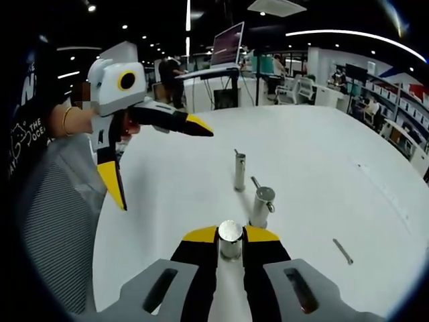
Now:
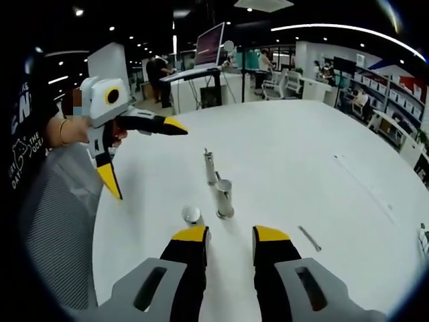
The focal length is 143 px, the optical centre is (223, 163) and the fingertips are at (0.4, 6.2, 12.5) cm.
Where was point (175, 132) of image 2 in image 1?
[198, 132]
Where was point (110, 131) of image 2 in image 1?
[120, 123]
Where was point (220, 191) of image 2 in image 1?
[261, 201]
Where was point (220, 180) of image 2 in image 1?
[259, 188]
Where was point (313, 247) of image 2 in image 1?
[346, 260]
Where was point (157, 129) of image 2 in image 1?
[177, 126]
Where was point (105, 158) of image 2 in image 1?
[109, 154]
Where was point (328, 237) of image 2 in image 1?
[358, 249]
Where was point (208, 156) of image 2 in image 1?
[241, 158]
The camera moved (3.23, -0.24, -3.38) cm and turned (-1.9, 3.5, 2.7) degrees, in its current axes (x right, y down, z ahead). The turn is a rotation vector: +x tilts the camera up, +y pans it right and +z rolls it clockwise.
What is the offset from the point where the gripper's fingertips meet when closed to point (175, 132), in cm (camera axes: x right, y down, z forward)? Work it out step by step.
Same point in image 1: (198, 132)
Lens distortion: too large to triangulate
Estimated depth ≈ 23.9 cm
Right of the camera ≈ -8.5 cm
Down from the camera ≈ -5.6 cm
Offset = (right, down, depth) - fingertips = (-8.5, -5.6, 23.9) - (0.4, 6.2, 12.5) = (-8.9, -11.8, 11.4) cm
Between the fingers? no
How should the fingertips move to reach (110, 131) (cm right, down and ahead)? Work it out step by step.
Same point in image 1: (120, 123)
Lens distortion: too large to triangulate
Estimated depth ≈ 17.7 cm
Right of the camera ≈ -18.8 cm
Down from the camera ≈ -5.5 cm
Offset = (right, down, depth) - fingertips = (-18.8, -5.5, 17.7) - (0.4, 6.2, 12.5) = (-19.2, -11.7, 5.2) cm
Between the fingers? no
